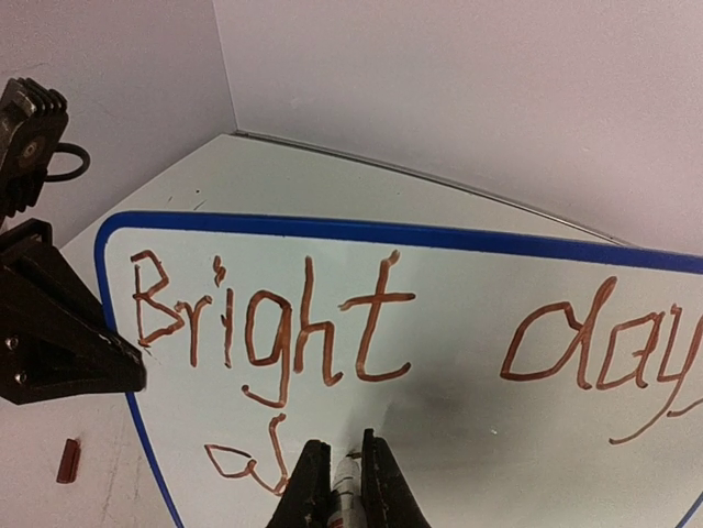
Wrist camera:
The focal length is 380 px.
Input: What's the spatial distance between pixel (629, 238) and pixel (433, 405)? Answer in mm.
Output: 464 millimetres
Input: What's the spatial distance between pixel (122, 175) and pixel (51, 327)? Answer in mm.
Output: 497 millimetres
Input: What's the spatial distance between pixel (86, 191) and pixel (591, 342)? Answer in mm.
Output: 616 millimetres
Input: Pixel (433, 405) — depth? Answer in mm.
Output: 119 millimetres
Input: Estimate the camera's range to pixel (591, 342). Answer in mm.
Output: 101 millimetres
Input: Please tell me the depth of pixel (86, 191) as seen from the camera. Answer in mm.
Output: 475 millimetres
Input: Tell me if pixel (122, 175) is beyond 300 millimetres from the camera. (Y/N)
Output: Y
Input: Give the range difference of pixel (629, 238) relative to pixel (51, 327). Answer in mm.
Output: 287 millimetres
